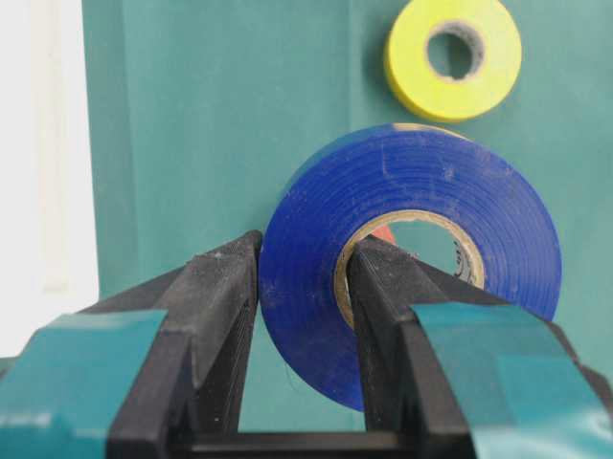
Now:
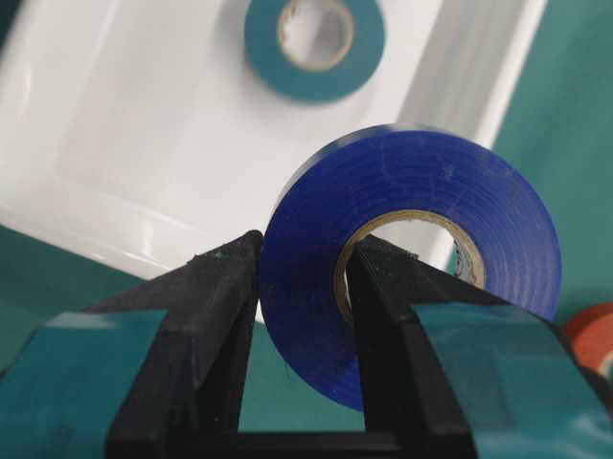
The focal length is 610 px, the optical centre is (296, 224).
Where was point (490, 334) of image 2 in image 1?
on the gripper
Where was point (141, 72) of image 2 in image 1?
out of view
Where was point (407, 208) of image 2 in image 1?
moved
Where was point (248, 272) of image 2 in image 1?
on the gripper
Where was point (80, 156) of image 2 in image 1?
out of view
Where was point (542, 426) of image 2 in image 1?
on the gripper
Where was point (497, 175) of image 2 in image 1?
moved
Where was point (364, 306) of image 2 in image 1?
on the gripper
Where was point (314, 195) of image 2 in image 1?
moved
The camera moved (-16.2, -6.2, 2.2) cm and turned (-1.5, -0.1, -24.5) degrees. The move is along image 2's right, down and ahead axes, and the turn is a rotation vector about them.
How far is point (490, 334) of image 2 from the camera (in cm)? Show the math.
Same point in image 1: it moves with the camera, so can't triangulate
Depth by eye ≈ 8.7 cm
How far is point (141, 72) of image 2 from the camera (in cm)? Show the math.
Same point in image 1: out of view, so can't triangulate
Depth by eye ≈ 31.3 cm
